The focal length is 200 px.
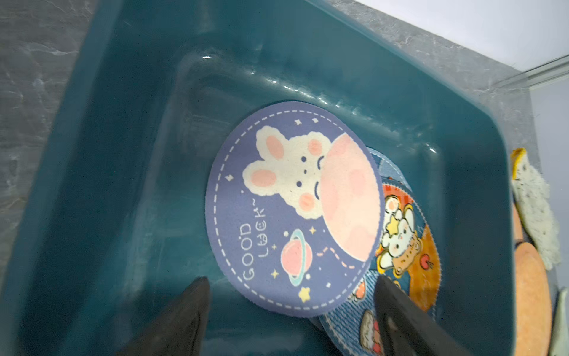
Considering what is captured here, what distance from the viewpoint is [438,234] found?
249mm

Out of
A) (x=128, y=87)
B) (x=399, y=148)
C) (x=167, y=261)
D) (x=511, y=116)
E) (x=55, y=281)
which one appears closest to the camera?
(x=55, y=281)

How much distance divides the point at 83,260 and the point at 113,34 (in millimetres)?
101

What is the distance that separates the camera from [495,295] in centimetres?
20.2

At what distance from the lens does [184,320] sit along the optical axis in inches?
2.95

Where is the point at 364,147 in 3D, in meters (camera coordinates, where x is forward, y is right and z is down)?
(0.211, 0.082, -0.027)

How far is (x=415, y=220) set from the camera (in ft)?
0.780

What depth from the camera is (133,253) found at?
137 millimetres

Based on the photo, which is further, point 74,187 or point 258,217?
point 258,217

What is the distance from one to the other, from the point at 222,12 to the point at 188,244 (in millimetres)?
157

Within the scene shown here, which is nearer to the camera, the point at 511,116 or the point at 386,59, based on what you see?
the point at 386,59

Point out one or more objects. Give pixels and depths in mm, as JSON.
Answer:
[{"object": "denim bear coaster", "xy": [402, 246], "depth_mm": 224}, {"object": "purple bunny coaster", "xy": [292, 209], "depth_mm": 171}]

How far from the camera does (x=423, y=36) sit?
29.7cm

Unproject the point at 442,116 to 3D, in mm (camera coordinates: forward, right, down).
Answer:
(217, 170, -60)

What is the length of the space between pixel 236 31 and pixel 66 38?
0.111 m

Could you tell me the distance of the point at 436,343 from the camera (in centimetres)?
5.9

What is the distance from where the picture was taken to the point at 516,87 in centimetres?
41.5

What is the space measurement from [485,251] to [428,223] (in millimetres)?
54
